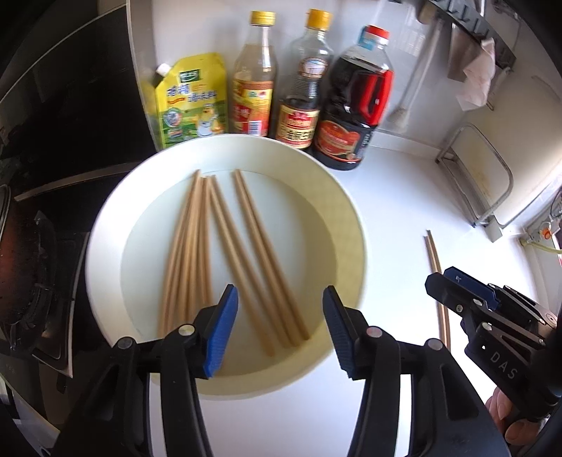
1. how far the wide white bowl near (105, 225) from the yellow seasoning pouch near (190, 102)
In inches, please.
9.5 in.
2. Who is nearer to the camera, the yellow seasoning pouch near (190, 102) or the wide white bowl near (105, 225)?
The wide white bowl.
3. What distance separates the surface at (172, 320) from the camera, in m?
0.185 m.
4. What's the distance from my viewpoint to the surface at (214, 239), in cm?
23.8 cm.
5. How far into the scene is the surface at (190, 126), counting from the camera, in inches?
12.4 in.
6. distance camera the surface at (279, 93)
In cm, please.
28.0 cm.
